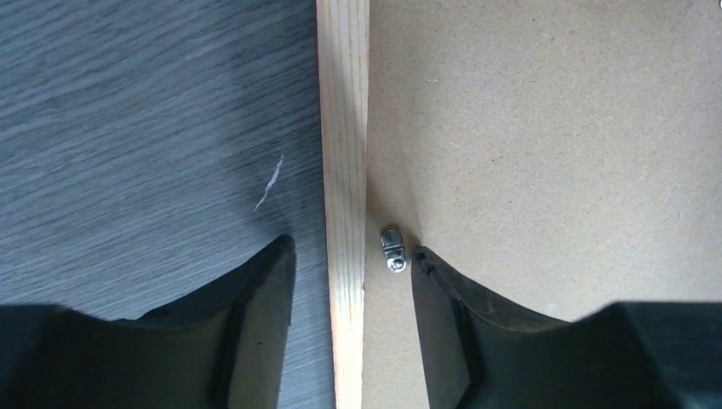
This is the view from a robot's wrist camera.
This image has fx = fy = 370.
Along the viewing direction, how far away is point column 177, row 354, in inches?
2.0 in

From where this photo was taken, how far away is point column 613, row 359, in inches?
1.5 in

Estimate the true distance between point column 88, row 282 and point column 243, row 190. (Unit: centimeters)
7.9 cm

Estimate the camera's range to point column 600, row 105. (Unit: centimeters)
12.8 cm

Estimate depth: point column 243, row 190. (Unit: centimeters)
13.5 cm

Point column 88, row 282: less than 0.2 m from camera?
yes

